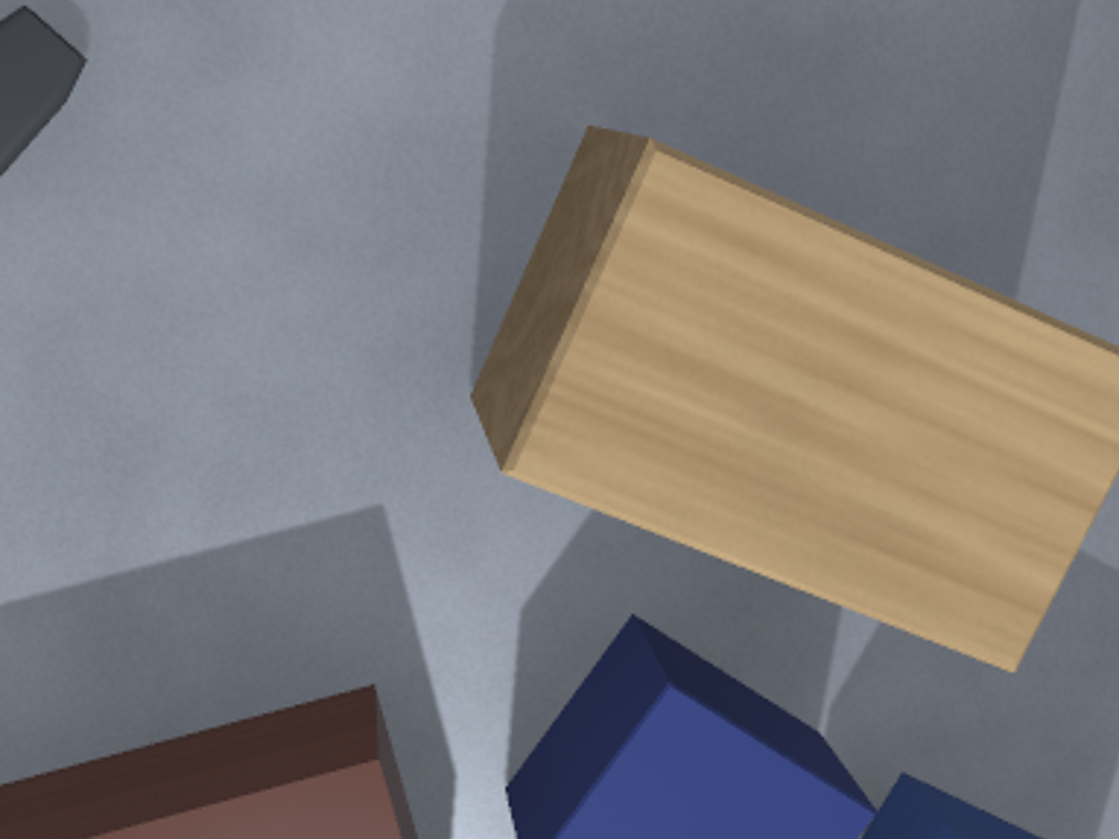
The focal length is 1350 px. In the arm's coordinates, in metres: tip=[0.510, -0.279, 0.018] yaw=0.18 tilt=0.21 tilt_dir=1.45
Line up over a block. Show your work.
Block: at (804, 399)
Spot straight below the gripper: (450, 372)
Offset right in the image: about 0.039 m
Offset up in the image: about 0.004 m
Image right, in the arm's axes = (cos(yaw), sin(yaw)) = (cos(0.18), sin(0.18)) = (0.984, 0.179)
Image up, in the arm's axes = (-sin(yaw), cos(yaw)) = (-0.179, 0.984)
Move = offset right * image right + offset up * image up = 0.039 * (0.984, 0.179) + 0.004 * (-0.179, 0.984) = (0.038, 0.011) m
New position = tip + move = (0.510, -0.279) + (0.038, 0.011) = (0.548, -0.268) m
Distance to move = sqrt(0.038^2 + 0.011^2) = 0.040 m
Lined up before moving (within 0.02 m)? 0.040 >= 0.02, so no
